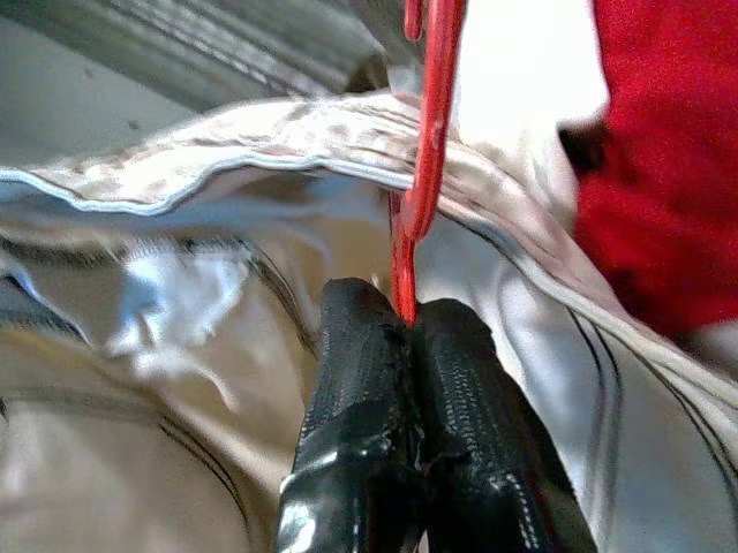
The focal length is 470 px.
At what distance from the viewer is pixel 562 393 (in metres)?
0.135

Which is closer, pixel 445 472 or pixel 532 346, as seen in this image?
pixel 445 472

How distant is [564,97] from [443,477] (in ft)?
0.594

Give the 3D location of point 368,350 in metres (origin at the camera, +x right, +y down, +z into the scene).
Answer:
(0.000, 0.011, 0.068)

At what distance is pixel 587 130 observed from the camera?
184 mm

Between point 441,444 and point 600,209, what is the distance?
148 mm

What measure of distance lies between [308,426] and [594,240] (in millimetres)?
157

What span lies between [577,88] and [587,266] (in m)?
0.083

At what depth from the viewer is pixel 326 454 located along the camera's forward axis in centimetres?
5.7

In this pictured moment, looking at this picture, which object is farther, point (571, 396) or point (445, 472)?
point (571, 396)

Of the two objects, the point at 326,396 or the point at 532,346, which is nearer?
the point at 326,396

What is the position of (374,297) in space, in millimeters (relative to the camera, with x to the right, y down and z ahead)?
(1, 5, 88)

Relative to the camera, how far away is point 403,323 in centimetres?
8.1

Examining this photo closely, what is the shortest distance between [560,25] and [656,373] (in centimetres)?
15.3

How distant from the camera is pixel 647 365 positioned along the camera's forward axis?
0.408 ft

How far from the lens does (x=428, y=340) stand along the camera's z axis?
0.249 feet

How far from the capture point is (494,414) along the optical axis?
0.061 m

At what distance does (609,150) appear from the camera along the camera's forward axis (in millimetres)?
178

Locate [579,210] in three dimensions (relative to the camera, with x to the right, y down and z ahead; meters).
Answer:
(0.085, -0.025, 0.188)

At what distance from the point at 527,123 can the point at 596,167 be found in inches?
1.83

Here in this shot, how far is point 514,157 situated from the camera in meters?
0.224
